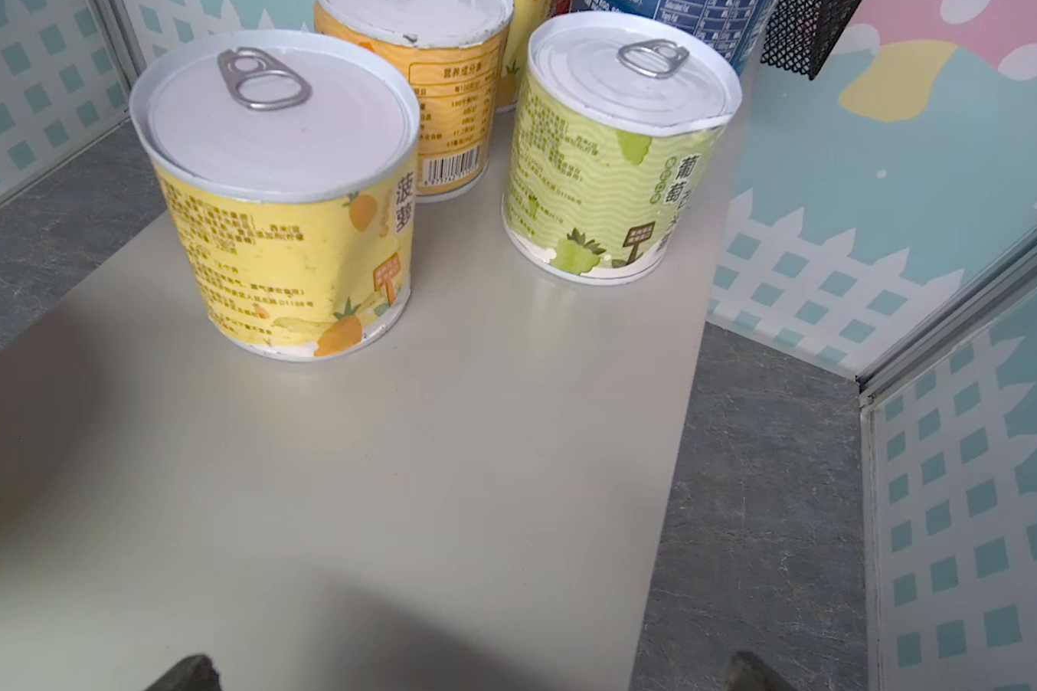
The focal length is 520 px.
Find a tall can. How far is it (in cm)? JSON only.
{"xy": [276, 119], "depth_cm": 14.1}
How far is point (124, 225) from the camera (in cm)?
66.9
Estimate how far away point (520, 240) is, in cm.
21.3
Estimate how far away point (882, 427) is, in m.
0.671
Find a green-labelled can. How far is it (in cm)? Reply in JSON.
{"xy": [629, 99], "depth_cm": 17.0}
